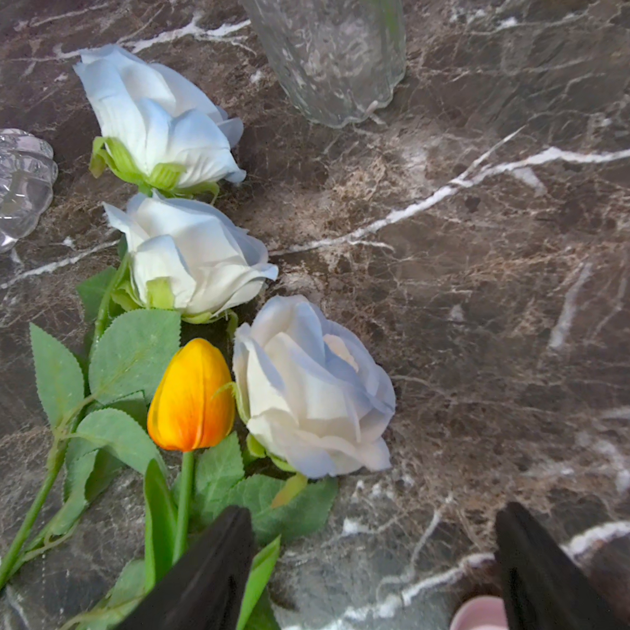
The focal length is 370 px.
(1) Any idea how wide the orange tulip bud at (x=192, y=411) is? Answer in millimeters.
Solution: 34 mm.
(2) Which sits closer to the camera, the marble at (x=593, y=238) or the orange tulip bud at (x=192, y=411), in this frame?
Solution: The orange tulip bud.
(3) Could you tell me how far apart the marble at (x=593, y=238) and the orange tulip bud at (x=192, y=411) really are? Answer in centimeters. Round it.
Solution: 20 cm.
